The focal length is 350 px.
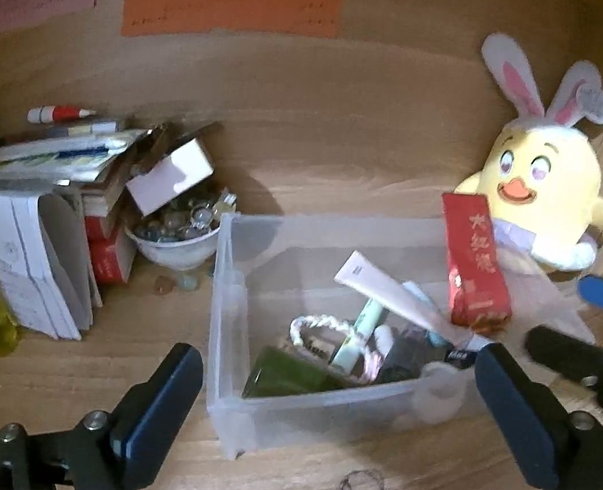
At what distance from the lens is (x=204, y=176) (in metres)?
0.284

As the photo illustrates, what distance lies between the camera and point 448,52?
31.8cm

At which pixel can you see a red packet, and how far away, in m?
[474,263], 0.285 m

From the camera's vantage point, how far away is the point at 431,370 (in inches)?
8.68

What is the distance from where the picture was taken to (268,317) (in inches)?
11.42

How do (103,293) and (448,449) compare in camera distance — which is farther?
(103,293)

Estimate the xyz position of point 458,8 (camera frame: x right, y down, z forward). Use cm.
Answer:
(16.0, -25.7, 28.6)

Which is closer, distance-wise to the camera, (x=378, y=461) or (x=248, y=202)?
(x=378, y=461)

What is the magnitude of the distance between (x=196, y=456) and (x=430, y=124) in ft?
1.291

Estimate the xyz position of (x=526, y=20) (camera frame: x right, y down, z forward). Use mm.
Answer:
(260, -274, 292)

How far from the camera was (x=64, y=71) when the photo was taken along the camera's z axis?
0.258m

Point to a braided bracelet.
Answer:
(323, 332)

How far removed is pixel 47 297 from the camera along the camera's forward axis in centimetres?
21.4

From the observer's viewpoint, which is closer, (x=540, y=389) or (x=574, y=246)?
(x=540, y=389)

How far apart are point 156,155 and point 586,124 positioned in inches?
18.92

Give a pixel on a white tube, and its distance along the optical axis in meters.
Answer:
(386,289), 0.271 meters

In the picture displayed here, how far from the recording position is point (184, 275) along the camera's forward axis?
1.014 feet

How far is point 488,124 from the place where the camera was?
37.6cm

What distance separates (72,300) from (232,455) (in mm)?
169

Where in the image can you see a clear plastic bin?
(226, 315)

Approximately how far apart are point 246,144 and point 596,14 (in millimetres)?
473
